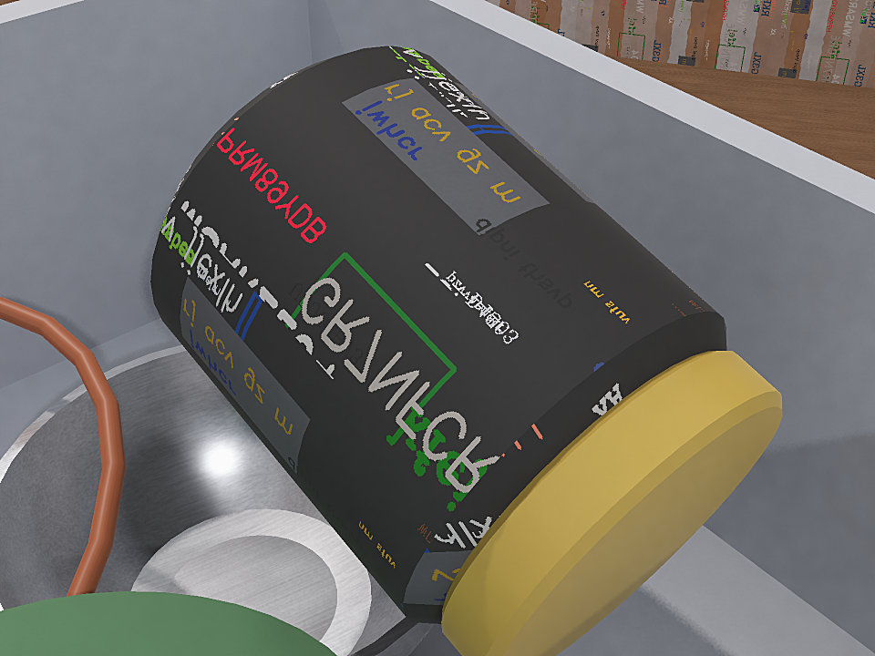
The range from the camera to the spot at 364,20 is 35.7 centimeters.
The jar at 454,351 and the spot at 32,257 sit about 20.9 centimeters from each other.
When the jar at 454,351 and the spot at 621,54 are compared by camera distance, the farther is the spot at 621,54.
Judging by eye, the spot at 32,257 is 35.8 centimeters from the camera.
Taking depth into account, the spot at 621,54 and the spot at 842,355 are 223.6 centimeters apart.
